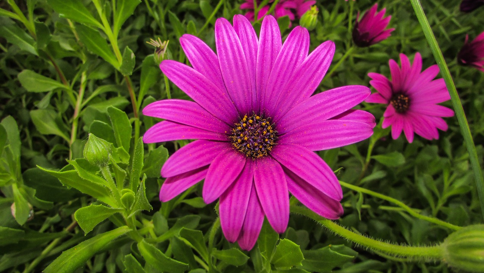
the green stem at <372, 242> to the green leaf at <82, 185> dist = 8.3 cm.
